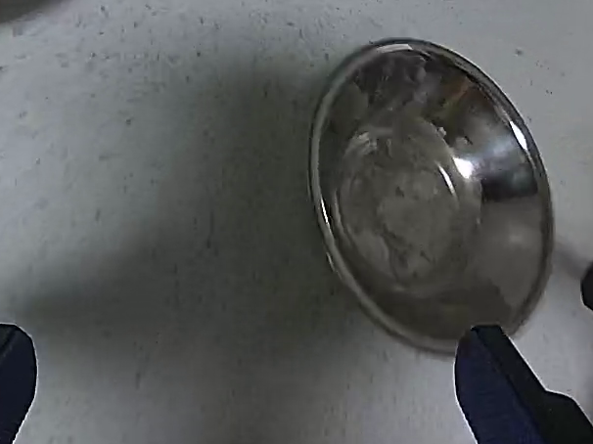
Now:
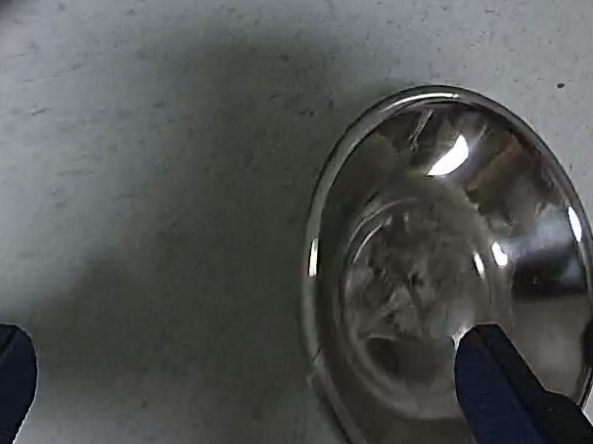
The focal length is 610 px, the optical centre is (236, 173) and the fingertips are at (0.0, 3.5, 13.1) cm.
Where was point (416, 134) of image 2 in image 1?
[384, 79]
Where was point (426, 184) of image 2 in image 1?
[398, 118]
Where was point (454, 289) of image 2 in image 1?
[429, 200]
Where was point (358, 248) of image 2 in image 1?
[350, 165]
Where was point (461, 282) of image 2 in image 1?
[435, 194]
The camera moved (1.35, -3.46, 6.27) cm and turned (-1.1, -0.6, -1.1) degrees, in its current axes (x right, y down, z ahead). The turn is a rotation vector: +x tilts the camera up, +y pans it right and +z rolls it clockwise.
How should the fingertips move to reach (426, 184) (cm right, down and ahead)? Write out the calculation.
Same point in image 1: (398, 118)
Lens distortion: small
With the camera's turn undone = (398, 118) rotated by (1.1, 0.6, 1.1) degrees = (406, 109)
Parallax in y = 109 − 184 = -75 px
Pixels from centre = 109 − 173 = -64 px
Depth = (focal length × move down − pixels from centre × move ahead) / parallax = (610 × (-3.46) − (-64) × 6.27) / (-75) = (-2110.6 − (-401.28)) / (-75) = -1709.32 / (-75) = 22.8 cm
Right of the camera ≈ 7.3 cm
Down from the camera ≈ 0.4 cm
From the fingertips = (right, down, depth) − fingertips = (7.3, 0.4, 22.8) − (0.0, 3.5, 13.1) = (7.3, -3.1, 9.7) cm
If I closed now, would that point be between the fingertips? no
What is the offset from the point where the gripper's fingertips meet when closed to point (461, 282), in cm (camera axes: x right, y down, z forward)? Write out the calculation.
Same point in image 1: (435, 194)
Lens distortion: significant, but it mostly cancels in the depth
With the camera's turn undone = (435, 194) rotated by (1.1, 0.6, 1.1) degrees = (442, 186)
Parallax in y = 186 − 282 = -96 px
Pixels from centre = 186 − 173 = 13 px
Depth = (focal length × move down − pixels from centre × move ahead) / parallax = (610 × (-3.46) − 13 × 6.27) / (-96) = (-2110.6 − 81.51) / (-96) = -2192.11 / (-96) = 22.8 cm
Right of the camera ≈ 8.9 cm
Down from the camera ≈ 4.3 cm
From the fingertips = (right, down, depth) − fingertips = (8.9, 4.3, 22.8) − (0.0, 3.5, 13.1) = (8.9, 0.8, 9.7) cm
If I closed now, would that point be between the fingertips? no
